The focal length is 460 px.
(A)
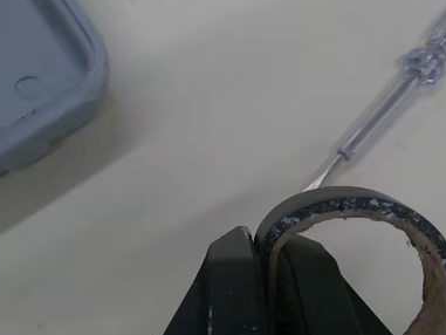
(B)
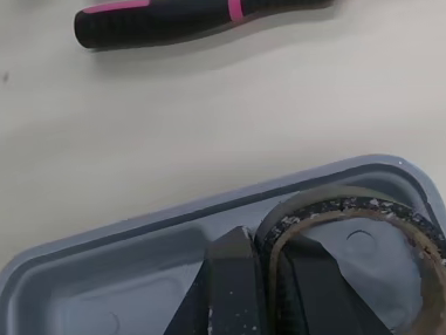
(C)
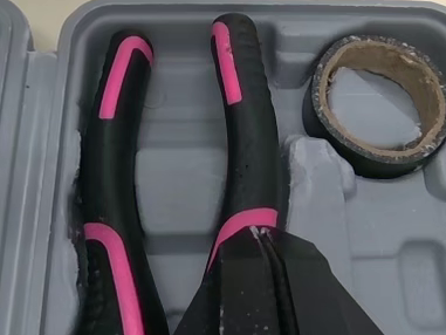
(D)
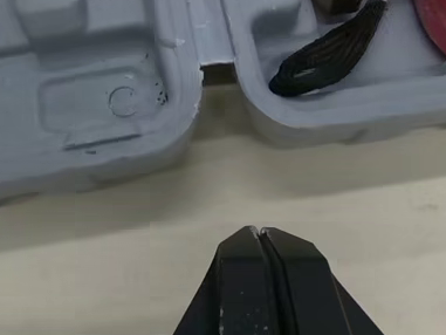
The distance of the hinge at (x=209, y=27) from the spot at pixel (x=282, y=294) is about 6.4 centimetres.
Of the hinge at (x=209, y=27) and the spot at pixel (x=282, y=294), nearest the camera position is the spot at pixel (x=282, y=294).
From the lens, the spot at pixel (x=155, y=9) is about 10.5 centimetres away.
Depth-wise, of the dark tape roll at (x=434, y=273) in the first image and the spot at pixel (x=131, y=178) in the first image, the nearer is the dark tape roll at (x=434, y=273) in the first image.
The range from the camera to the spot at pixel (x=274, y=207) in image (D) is 11.1 centimetres.
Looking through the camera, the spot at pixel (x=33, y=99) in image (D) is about 11.0 centimetres away.
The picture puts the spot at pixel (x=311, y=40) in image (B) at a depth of 16.7 centimetres.
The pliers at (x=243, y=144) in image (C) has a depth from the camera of 11.3 centimetres.
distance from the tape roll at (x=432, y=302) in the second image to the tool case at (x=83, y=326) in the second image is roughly 9.4 centimetres
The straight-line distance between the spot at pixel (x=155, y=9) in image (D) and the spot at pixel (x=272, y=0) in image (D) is 2.8 centimetres.
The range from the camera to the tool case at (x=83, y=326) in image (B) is 13.0 centimetres.
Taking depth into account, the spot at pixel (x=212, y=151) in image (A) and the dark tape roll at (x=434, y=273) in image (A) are 7.4 centimetres apart.
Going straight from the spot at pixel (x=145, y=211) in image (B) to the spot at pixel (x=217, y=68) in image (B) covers 5.9 centimetres.
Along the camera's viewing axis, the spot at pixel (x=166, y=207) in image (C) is 12.3 centimetres out.
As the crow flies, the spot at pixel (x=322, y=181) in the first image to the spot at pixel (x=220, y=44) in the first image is 5.5 centimetres.
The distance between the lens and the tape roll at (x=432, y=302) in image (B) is 9.3 centimetres.
